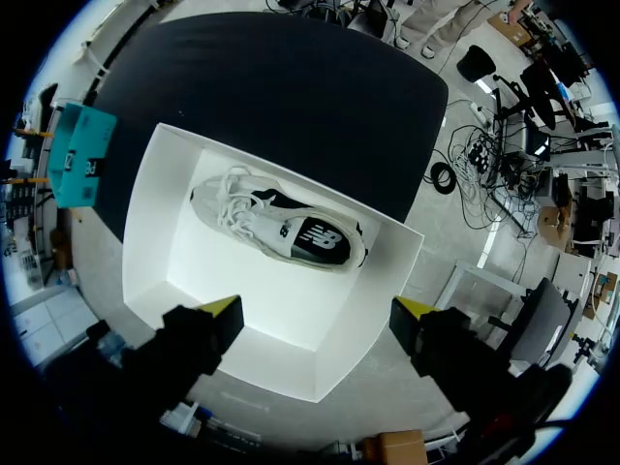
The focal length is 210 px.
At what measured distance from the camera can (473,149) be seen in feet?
3.315

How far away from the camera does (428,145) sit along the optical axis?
32.9 cm

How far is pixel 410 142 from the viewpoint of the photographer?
1.079 ft

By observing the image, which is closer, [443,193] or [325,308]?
[325,308]

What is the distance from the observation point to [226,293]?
0.363 m

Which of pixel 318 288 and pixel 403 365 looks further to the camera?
pixel 403 365

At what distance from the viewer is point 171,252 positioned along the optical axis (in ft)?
1.159

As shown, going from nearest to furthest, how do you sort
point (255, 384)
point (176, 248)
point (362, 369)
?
point (255, 384)
point (176, 248)
point (362, 369)

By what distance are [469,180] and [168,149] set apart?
5.021 ft

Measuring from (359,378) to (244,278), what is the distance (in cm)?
147.3

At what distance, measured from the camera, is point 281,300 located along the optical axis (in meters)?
0.365

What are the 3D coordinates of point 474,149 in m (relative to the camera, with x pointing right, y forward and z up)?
(1.101, 1.005, 0.542)

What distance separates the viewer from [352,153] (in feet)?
1.094

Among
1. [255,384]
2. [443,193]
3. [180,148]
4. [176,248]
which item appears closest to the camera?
[255,384]

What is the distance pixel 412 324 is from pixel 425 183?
1.223 meters

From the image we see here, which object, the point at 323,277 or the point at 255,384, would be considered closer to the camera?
the point at 255,384

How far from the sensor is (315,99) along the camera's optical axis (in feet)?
1.056

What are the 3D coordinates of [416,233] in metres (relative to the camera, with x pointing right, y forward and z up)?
(0.114, 0.209, -0.006)

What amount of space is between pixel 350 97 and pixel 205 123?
0.937ft

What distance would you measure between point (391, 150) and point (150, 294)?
540 mm

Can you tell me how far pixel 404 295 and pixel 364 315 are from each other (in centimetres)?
106.0

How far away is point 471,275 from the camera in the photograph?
3.693 feet

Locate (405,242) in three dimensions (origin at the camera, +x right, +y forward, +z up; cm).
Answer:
(11.8, 24.5, -1.8)
